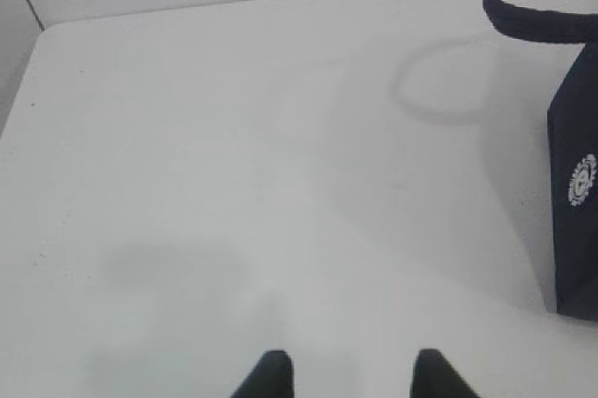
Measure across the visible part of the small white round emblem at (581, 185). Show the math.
Actual size ≈ 3.4 cm
Endpoints: (576, 207), (589, 154)
Apparent size = √((589 - 576)² + (207 - 154)²) = 55 px
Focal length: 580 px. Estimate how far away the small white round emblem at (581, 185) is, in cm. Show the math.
Distance from the camera = focal length · actual size / apparent size = 580 · 3.4 / 55 = 35.9 cm
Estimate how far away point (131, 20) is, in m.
0.644
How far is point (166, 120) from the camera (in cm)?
54.1
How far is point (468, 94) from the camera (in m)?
0.538
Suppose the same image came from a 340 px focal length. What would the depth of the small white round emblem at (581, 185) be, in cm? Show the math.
Distance from the camera = focal length · actual size / apparent size = 340 · 3.4 / 55 = 21.0 cm
